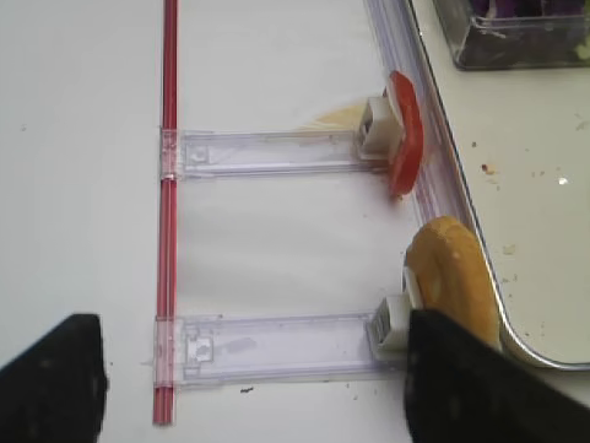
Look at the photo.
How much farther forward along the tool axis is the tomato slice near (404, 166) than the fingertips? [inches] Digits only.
9.3

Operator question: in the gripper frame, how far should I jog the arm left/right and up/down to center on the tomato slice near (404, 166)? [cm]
9.1 right; 3.2 down

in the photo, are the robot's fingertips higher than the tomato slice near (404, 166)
no

